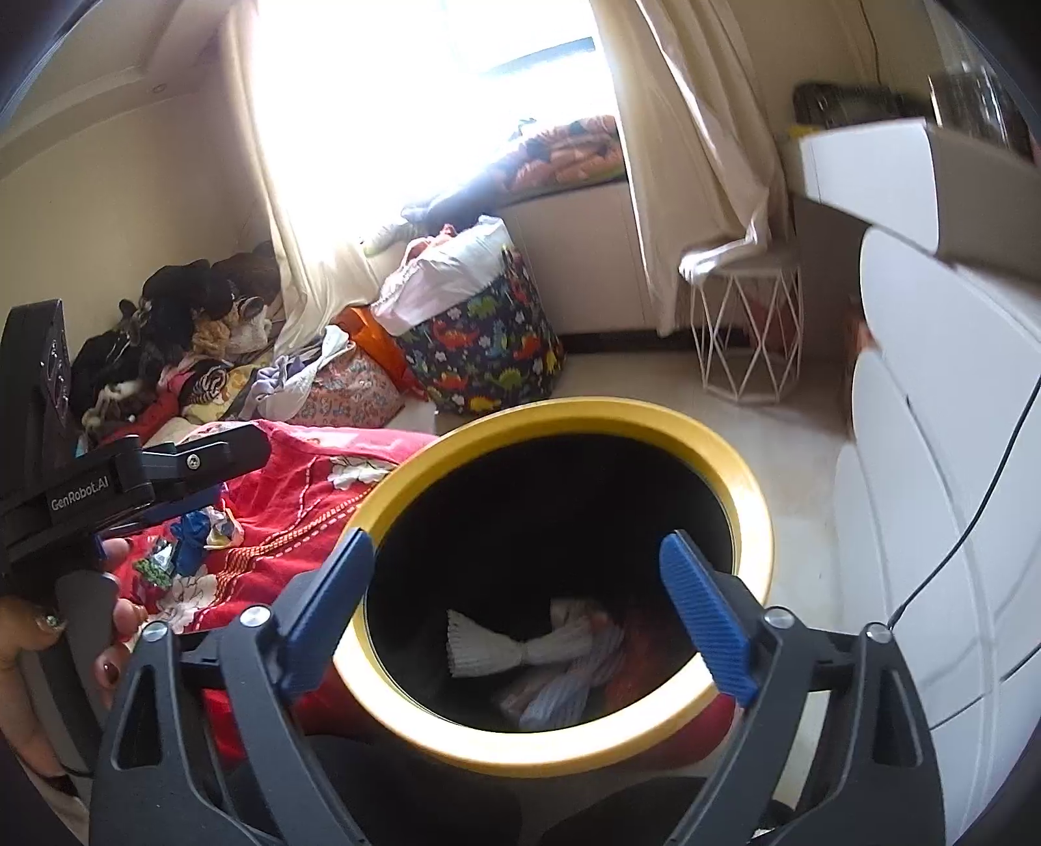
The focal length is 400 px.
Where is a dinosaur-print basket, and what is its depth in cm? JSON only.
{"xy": [489, 353], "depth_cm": 121.5}
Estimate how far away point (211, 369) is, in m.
1.400
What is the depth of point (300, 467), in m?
0.389
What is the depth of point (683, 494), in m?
0.259
